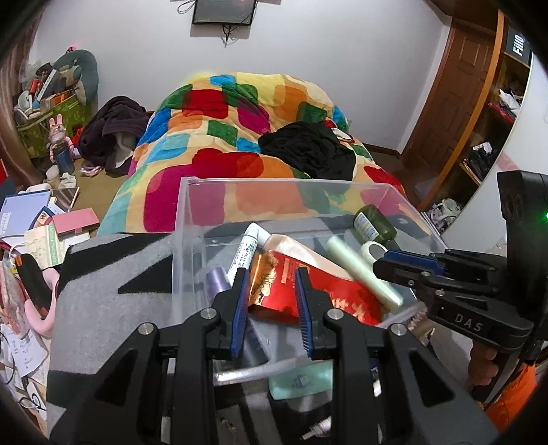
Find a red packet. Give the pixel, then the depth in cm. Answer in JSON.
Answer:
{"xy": [339, 291], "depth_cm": 17.9}

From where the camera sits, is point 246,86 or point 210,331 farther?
point 246,86

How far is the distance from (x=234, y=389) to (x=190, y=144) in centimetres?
52.7

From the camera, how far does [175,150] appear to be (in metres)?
0.471

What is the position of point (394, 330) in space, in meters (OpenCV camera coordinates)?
(0.046, 0.042, 0.063)

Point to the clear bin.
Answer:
(192,208)

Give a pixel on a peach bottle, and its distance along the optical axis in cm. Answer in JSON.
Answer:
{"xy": [301, 248], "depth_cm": 21.0}

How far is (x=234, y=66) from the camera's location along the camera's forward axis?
3.986 ft

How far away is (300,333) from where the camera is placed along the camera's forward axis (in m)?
0.163

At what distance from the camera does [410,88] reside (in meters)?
1.512

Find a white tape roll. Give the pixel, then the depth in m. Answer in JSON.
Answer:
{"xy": [373, 249], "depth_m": 0.223}

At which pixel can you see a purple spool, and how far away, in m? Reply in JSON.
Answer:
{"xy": [217, 279], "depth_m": 0.158}

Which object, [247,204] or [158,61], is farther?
[158,61]

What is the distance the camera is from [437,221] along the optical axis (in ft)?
3.941

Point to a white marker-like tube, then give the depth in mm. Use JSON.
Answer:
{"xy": [245, 251], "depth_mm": 187}

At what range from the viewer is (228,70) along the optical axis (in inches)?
48.62

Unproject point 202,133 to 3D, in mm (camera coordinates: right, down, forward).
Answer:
(-201, -248, 533)

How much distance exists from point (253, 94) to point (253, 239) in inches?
27.07

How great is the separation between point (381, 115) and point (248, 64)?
140.6 cm

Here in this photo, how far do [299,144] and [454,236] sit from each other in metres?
1.250

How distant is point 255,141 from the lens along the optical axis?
666 millimetres

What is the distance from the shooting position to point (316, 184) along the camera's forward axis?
0.708 feet

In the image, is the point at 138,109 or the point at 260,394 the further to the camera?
the point at 138,109
